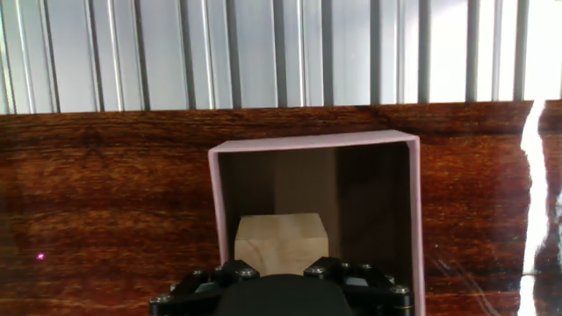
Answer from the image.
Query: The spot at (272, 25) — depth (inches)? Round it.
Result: 13
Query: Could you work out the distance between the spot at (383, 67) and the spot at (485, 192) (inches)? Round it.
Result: 6
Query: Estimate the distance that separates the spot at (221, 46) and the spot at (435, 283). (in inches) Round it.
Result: 11
